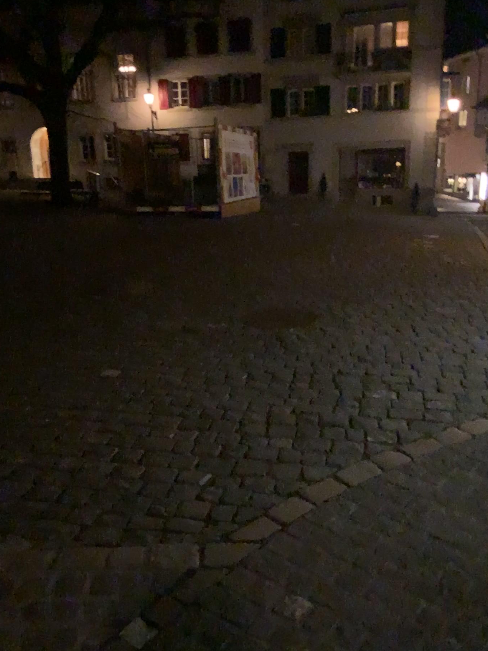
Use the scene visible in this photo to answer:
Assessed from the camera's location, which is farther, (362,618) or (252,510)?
(252,510)

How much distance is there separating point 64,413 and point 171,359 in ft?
3.36

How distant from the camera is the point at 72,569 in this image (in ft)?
6.87

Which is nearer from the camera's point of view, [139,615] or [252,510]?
[139,615]

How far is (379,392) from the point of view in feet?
11.5

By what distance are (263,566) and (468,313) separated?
3.55 m

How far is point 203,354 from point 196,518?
2.01m

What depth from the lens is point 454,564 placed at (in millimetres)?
2022

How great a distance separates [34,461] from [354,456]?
160 centimetres

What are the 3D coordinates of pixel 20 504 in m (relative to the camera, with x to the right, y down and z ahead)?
(-0.98, 0.79, 2.51)

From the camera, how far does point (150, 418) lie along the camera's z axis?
331 cm

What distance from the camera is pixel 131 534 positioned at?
90.6 inches

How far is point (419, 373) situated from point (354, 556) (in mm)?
1880

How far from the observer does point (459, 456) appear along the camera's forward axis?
2723 millimetres

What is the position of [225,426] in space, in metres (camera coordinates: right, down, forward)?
(-0.10, 0.57, 3.20)

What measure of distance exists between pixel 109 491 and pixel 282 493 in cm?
78

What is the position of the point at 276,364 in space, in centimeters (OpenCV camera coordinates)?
(23, 28, 405)

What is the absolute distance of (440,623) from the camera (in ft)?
5.83

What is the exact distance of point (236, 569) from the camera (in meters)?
2.07

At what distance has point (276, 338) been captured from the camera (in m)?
4.61
